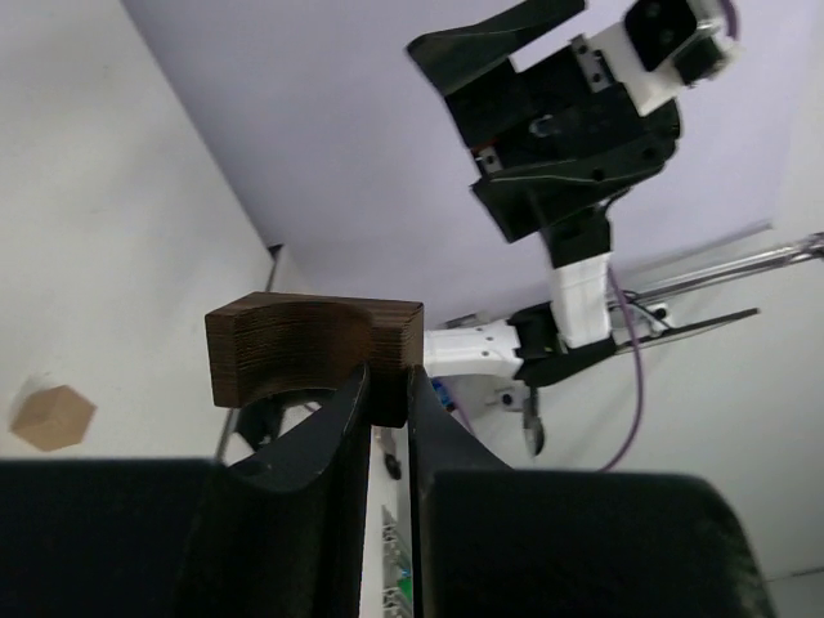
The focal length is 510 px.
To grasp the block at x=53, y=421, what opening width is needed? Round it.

5cm.

